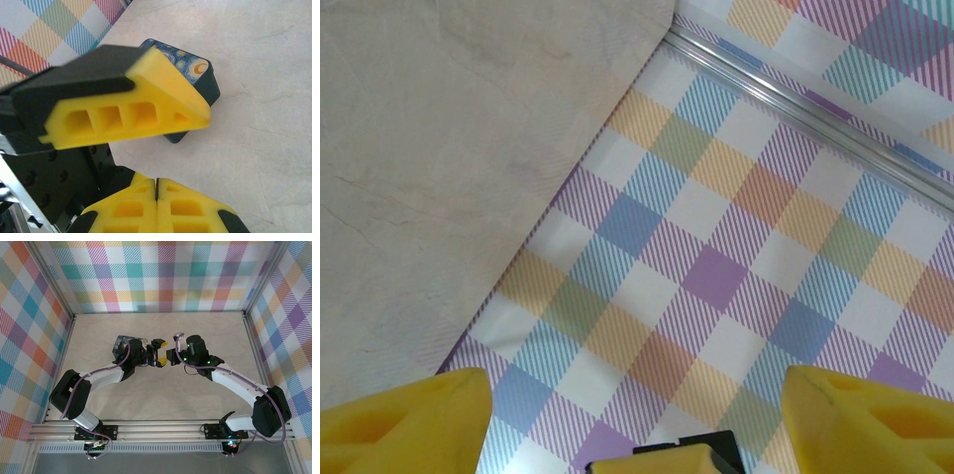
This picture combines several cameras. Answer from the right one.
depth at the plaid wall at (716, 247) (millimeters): 686
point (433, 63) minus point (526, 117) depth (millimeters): -147
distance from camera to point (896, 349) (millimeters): 664
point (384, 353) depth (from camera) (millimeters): 394
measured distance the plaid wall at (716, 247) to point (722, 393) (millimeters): 250
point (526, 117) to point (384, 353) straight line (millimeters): 280
